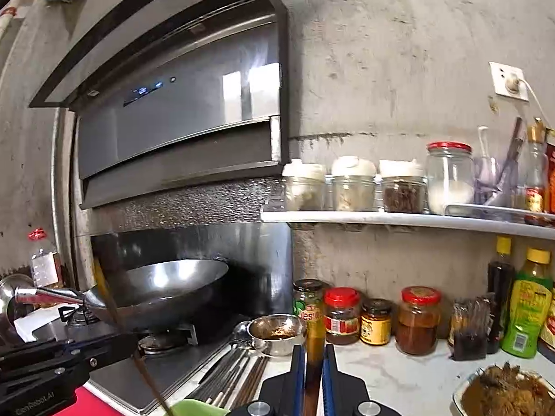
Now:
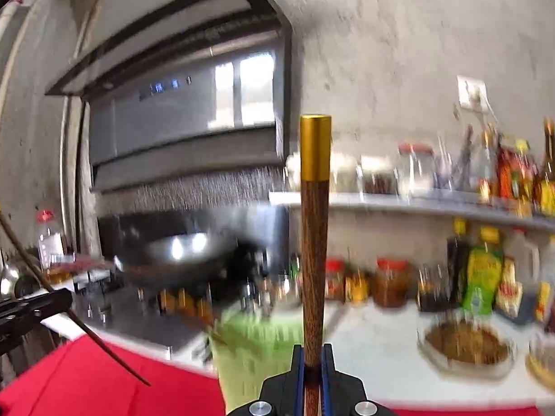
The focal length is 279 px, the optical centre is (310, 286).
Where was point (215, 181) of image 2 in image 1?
[207, 195]
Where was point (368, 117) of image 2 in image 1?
[386, 111]
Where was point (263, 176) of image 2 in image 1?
[260, 189]
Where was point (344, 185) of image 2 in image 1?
[359, 198]
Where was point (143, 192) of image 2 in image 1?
[131, 208]
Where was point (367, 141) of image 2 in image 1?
[386, 141]
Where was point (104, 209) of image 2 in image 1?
[95, 227]
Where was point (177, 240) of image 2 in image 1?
[160, 266]
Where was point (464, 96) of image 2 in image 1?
[500, 85]
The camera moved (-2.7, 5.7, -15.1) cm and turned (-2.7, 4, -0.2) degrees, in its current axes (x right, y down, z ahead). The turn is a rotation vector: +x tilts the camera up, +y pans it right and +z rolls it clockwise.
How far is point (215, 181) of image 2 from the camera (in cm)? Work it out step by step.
Match in image 1: (207, 195)
Lens distortion: too large to triangulate
Depth ~ 80.8 cm
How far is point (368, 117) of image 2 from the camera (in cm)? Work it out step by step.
Match in image 1: (386, 111)
Lens distortion: too large to triangulate
Depth ~ 64.4 cm
